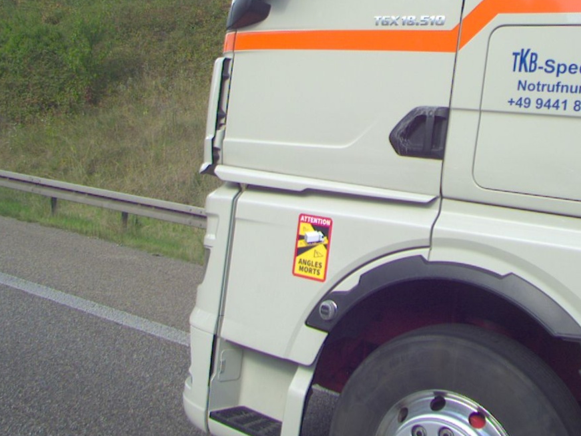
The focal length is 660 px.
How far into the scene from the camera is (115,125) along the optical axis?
19.9 metres

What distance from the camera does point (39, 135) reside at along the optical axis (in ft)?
66.2

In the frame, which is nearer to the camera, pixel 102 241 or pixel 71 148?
pixel 102 241

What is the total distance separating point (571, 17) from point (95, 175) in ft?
54.7

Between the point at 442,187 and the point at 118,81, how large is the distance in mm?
22216

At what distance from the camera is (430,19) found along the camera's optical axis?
2.43 m

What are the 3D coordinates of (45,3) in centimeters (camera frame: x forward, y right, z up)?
(3491, -1278, 1083)

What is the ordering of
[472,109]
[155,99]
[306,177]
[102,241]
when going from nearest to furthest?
[472,109] → [306,177] → [102,241] → [155,99]

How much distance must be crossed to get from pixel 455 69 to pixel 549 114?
1.26 ft

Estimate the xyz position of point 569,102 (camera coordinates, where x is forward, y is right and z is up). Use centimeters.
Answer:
(213, 94, 37)

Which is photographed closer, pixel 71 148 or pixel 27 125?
pixel 71 148

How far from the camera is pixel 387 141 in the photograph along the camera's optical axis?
2.53m

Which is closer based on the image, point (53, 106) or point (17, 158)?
point (17, 158)

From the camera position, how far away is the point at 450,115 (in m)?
2.36

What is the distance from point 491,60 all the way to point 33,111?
2205 cm

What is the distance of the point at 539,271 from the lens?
2.17 meters

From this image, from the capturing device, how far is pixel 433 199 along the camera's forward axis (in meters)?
2.43

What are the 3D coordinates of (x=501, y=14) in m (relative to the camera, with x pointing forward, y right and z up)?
(2.26, 0.75, 0.70)

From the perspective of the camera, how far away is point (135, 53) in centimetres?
2468

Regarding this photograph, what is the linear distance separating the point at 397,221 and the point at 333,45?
2.47 feet

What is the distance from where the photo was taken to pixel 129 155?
18256mm

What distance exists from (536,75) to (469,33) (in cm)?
29

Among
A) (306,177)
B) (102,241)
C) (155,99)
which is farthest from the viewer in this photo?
(155,99)
